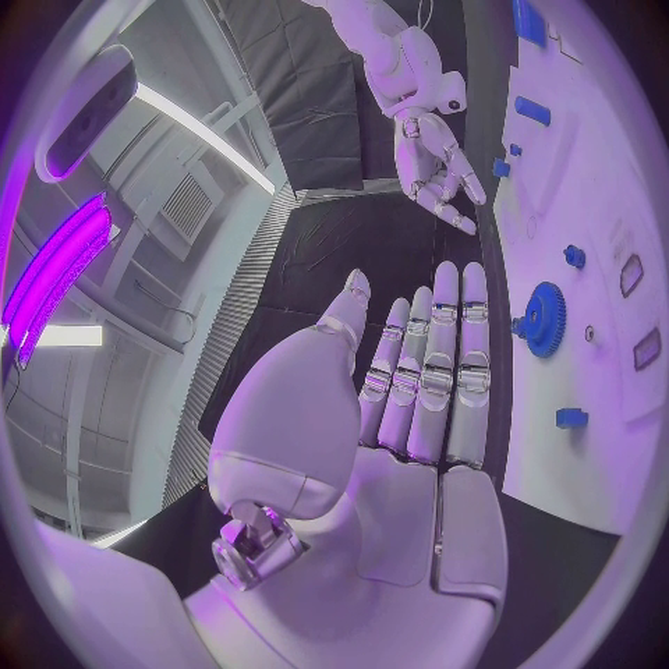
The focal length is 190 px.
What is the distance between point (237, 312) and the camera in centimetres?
126.2

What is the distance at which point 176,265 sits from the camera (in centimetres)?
156.3

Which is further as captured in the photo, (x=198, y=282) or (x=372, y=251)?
(x=198, y=282)

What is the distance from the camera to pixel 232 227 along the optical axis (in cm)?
178.1

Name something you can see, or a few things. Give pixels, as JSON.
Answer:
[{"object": "gear", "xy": [545, 318]}]

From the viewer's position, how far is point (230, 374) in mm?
1030

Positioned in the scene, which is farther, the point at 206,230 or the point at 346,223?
the point at 206,230

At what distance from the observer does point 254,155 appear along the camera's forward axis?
2.00 meters

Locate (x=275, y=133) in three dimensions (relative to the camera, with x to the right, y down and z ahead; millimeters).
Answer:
(-419, -1108, 948)

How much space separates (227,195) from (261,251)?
55.07 inches

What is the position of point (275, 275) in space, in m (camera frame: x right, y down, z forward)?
(-0.404, -0.325, 1.162)

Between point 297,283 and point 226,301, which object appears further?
point 226,301

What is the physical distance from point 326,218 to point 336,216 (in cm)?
7.5

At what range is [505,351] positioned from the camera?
21.2cm

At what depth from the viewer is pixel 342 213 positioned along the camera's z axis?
43.74 inches

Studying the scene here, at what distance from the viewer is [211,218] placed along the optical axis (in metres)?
1.94

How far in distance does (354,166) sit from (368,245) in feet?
1.66

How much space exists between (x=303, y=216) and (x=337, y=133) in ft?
1.75
